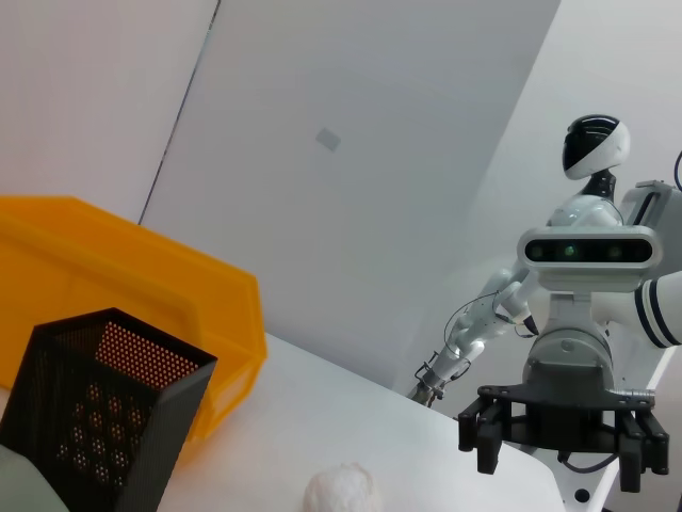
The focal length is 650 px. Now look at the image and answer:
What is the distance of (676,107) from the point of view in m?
2.558

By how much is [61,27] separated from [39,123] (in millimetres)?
89

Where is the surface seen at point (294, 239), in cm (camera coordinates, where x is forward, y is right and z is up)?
(87.5, -5.4, 2.6)

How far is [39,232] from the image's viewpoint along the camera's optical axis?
17.22 inches

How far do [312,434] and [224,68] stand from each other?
50.3 cm

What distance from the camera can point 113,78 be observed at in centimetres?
68.1

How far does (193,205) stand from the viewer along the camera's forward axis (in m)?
0.889

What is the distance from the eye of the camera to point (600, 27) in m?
2.551

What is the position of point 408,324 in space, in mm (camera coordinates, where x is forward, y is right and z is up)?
(867, 99, -89)

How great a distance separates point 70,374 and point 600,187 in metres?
1.989

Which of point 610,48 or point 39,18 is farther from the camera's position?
point 610,48

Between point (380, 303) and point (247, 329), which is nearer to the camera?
point (247, 329)

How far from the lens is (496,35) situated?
0.806 meters

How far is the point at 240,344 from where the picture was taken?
55.7 centimetres

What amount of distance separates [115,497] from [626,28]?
107.85 inches

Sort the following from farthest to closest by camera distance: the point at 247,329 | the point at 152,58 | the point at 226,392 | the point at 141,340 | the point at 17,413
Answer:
1. the point at 152,58
2. the point at 247,329
3. the point at 226,392
4. the point at 141,340
5. the point at 17,413

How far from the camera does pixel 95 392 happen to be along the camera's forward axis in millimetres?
311

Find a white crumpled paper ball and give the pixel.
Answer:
(341, 490)
